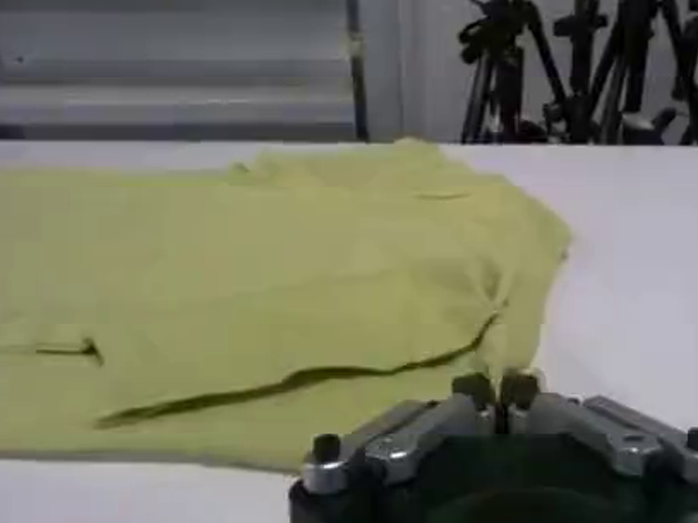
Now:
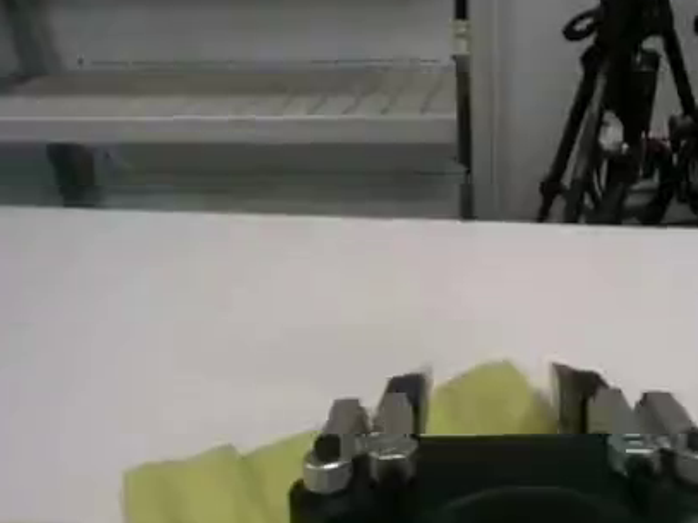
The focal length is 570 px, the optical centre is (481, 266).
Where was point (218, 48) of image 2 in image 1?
[153, 49]
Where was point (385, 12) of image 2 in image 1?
[305, 18]
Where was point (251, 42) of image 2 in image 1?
[184, 43]
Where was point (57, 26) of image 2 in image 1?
out of view
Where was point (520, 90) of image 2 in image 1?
[430, 89]
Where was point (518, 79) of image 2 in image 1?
[428, 80]
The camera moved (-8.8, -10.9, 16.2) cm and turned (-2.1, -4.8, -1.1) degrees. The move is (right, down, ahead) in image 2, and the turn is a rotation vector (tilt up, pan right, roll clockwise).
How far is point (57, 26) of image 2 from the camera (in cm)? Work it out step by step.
Match in image 1: out of view, so can't triangulate
Estimated depth ≈ 115.2 cm
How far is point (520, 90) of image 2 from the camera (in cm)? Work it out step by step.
Match in image 1: (430, 89)
Lens distortion: small
Without the rotation = (430, 89) rotated by (2.1, 4.8, 1.1) degrees = (481, 66)
Shift in x = 481 - 520 = -39 px
Pixels from centre = 481 - 481 = 0 px
Depth = (focal length * move right - pixels from centre * move ahead) / shift = (570 * (-8.8) - 0 * 16.2) / (-39) = (-5016 - 0) / (-39) = -5016 / (-39) = 128.6 cm
